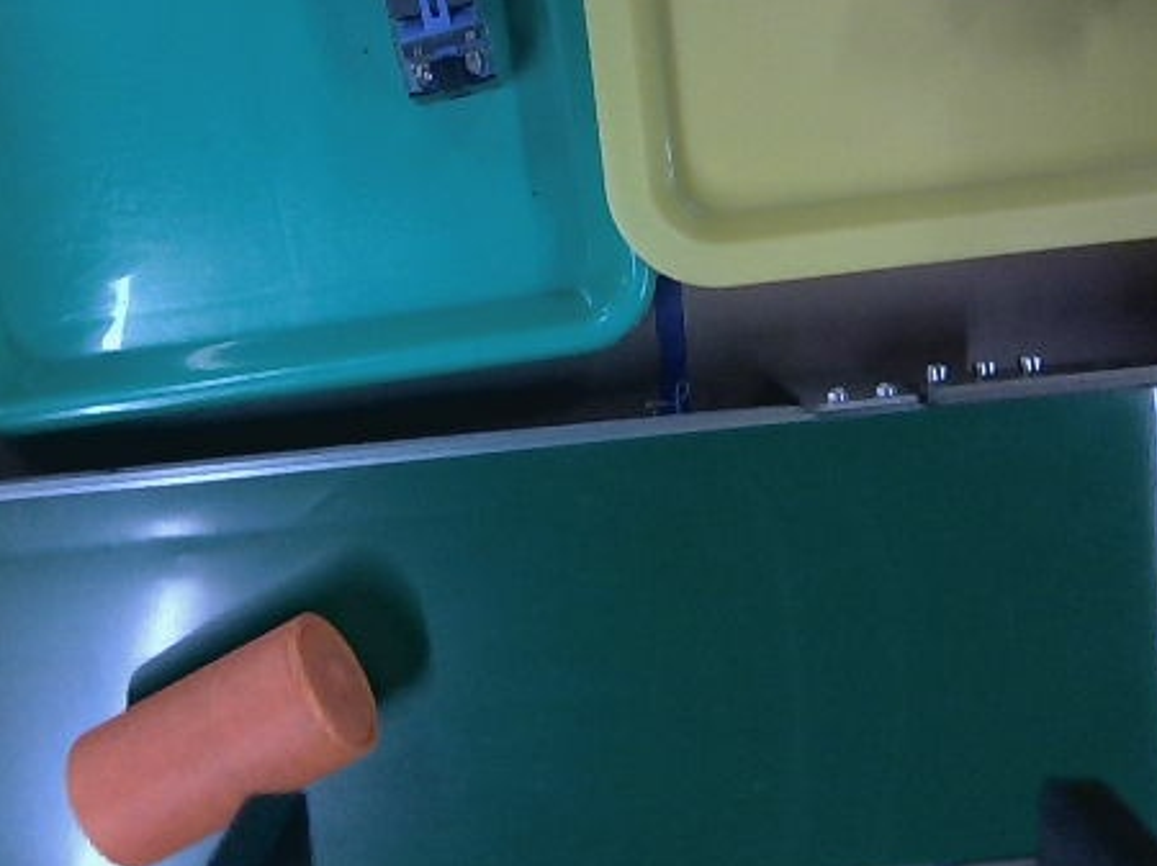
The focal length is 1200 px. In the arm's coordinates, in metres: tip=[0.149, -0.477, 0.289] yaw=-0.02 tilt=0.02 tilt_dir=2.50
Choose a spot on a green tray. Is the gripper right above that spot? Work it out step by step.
Green tray: at (165, 183)
Where the gripper would land: (631, 500)
Gap right in the image ≈ -0.162 m
Gap up in the image ≈ 0.106 m
Image right, in the arm's axes = (cos(yaw), sin(yaw)) = (cos(-0.02), sin(-0.02)) = (1.000, -0.020)
Image up, in the arm's axes = (-sin(yaw), cos(yaw)) = (0.020, 1.000)
Move = gap right × image right + gap up × image up = -0.162 × (1.000, -0.020) + 0.106 × (0.020, 1.000) = (-0.160, 0.109) m
New position = tip + move = (0.149, -0.477) + (-0.160, 0.109) = (-0.011, -0.368) m
Length of the move = √((-0.160)² + 0.109²) = 0.194 m
Lined up (within 0.02 m)? 0.194 ≥ 0.02, so no
